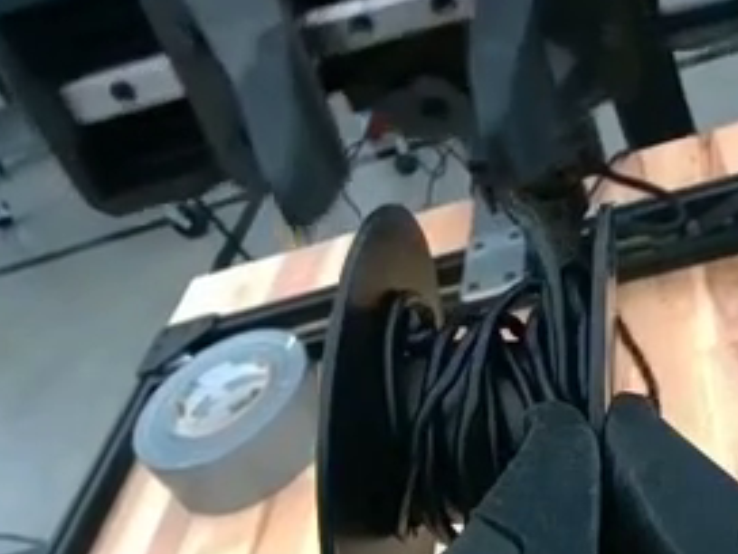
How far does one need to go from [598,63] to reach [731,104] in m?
2.200

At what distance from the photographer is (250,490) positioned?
2.005 ft

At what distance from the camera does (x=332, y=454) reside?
10.5cm

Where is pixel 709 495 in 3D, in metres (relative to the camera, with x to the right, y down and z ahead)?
(0.029, 0.019, 0.072)

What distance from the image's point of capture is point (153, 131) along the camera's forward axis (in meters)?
0.240

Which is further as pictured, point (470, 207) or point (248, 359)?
point (470, 207)

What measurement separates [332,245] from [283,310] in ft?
0.383

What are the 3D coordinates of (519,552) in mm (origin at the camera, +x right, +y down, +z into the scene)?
(11, 21, 65)

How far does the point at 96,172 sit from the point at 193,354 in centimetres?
54.9

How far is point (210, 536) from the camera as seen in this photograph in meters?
0.612

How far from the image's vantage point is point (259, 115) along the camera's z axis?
165mm

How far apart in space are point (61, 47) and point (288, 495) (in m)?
0.437

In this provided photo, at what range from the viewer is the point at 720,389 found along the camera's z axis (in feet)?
1.655

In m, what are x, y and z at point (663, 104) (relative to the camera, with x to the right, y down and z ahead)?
(0.341, -0.200, 0.979)

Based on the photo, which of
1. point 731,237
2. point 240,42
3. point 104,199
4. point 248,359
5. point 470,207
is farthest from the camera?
point 470,207

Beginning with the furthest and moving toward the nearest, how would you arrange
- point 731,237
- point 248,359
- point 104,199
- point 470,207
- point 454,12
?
point 470,207 → point 248,359 → point 731,237 → point 104,199 → point 454,12

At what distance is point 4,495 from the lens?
2.195 m

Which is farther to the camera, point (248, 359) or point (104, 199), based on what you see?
point (248, 359)

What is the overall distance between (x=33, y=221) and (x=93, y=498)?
3143 mm

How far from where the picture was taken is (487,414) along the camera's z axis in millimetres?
115

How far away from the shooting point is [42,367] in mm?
2633

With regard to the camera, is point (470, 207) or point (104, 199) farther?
point (470, 207)

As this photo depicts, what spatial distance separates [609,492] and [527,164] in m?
0.072
